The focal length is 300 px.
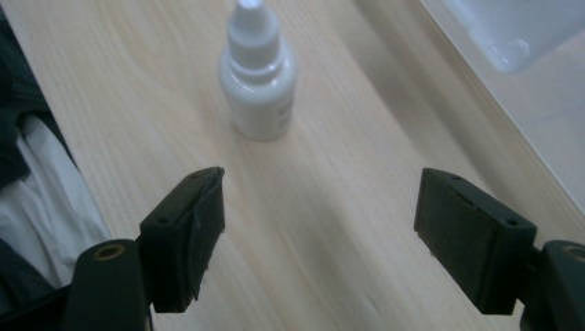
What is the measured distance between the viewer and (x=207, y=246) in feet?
0.28

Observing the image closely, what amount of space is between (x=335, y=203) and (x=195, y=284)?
0.09m

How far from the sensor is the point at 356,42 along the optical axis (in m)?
0.17

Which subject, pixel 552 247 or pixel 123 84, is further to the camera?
pixel 123 84

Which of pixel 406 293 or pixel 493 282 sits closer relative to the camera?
pixel 493 282

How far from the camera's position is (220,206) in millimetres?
95

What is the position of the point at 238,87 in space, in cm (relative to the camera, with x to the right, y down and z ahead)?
(-2.0, -2.8, 10.9)

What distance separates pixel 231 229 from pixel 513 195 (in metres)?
0.15

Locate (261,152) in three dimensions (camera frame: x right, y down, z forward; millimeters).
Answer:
(-16, -7, 157)

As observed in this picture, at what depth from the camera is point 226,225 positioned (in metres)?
0.15

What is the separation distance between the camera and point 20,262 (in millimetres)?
200

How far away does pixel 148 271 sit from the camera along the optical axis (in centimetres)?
6.7

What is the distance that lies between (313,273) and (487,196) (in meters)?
0.09

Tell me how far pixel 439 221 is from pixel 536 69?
15.3 centimetres

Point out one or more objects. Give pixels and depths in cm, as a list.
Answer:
- small white dropper bottle (258, 73): 10.3 cm

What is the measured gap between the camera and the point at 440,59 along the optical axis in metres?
0.17

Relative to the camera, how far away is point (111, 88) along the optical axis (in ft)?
0.53

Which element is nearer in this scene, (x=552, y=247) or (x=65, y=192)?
(x=552, y=247)
